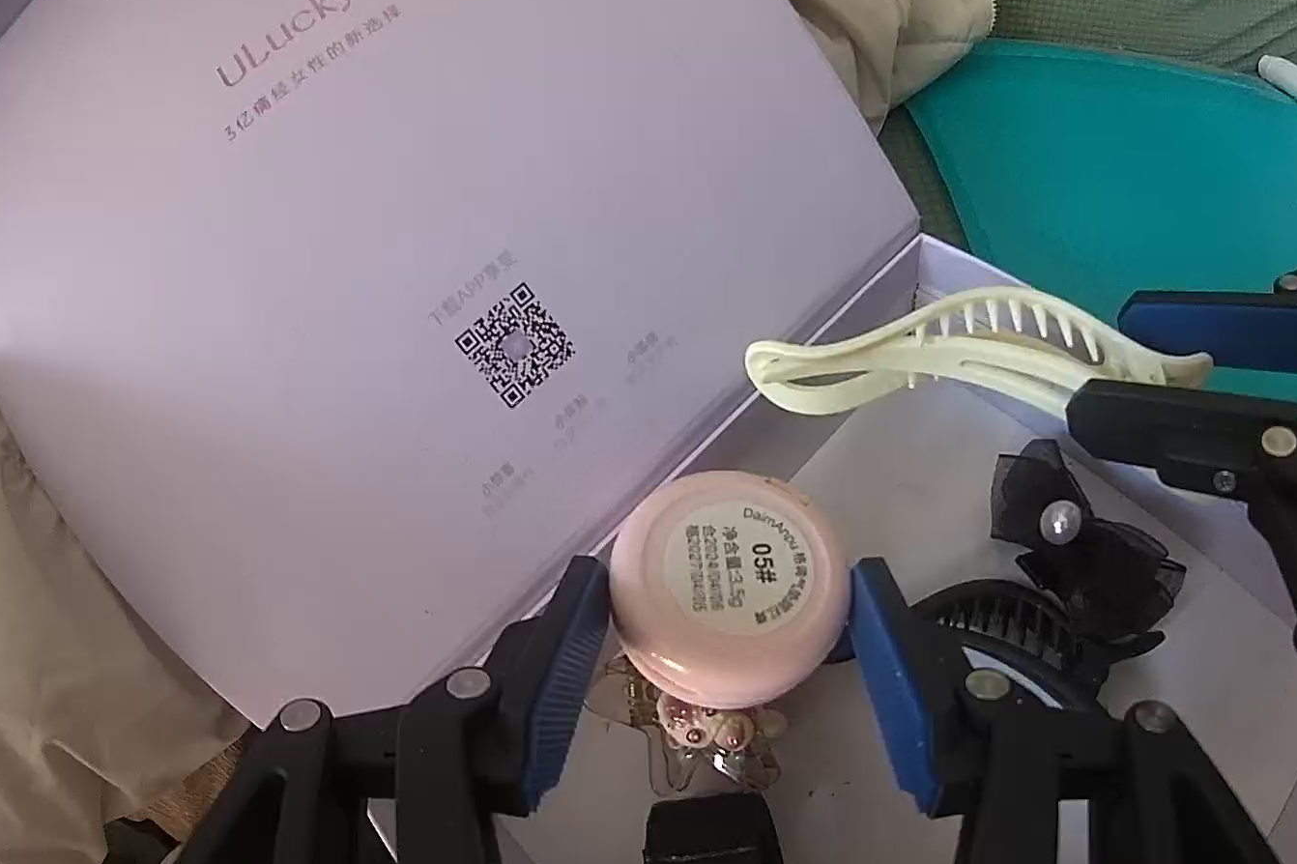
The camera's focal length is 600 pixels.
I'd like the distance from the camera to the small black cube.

About 4.1 inches from the camera.

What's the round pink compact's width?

About 1.8 inches, judging by the image.

